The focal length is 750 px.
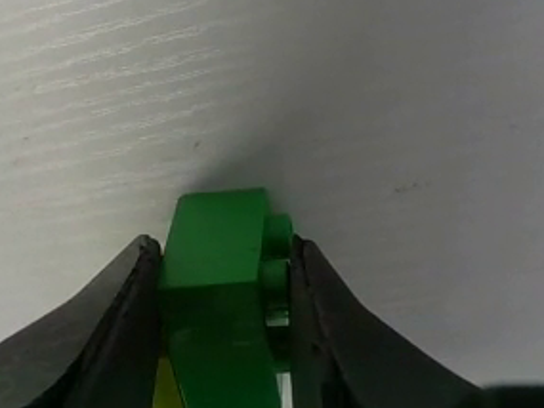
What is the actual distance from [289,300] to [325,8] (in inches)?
2.10

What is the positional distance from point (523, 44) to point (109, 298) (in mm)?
87

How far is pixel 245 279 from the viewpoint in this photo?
0.132m

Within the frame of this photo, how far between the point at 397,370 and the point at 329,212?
0.078 meters

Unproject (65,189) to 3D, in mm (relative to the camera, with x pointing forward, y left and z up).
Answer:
(160, 44, 3)

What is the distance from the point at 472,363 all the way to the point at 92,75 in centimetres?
11.1

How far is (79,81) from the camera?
0.146m

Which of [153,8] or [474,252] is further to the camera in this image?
[474,252]

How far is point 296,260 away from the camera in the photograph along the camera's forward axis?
13.1 cm

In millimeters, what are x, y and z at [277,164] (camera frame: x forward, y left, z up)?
(155, -1, 8)

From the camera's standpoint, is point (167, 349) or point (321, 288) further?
point (167, 349)

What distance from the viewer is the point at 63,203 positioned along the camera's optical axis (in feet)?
0.533

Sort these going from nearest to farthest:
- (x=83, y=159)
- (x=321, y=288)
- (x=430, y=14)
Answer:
1. (x=321, y=288)
2. (x=430, y=14)
3. (x=83, y=159)

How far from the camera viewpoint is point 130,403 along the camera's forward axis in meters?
0.107

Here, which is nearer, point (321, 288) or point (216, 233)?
point (321, 288)

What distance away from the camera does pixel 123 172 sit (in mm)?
157

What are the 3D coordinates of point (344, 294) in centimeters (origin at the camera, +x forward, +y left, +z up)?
(11.3, -1.1, -1.3)

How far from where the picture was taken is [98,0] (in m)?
0.137

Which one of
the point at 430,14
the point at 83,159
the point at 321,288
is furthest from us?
the point at 83,159

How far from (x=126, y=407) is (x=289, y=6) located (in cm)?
7.6

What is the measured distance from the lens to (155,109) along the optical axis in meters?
0.149

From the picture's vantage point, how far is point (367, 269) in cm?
16.8

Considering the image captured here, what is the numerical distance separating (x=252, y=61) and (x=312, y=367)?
7.3cm
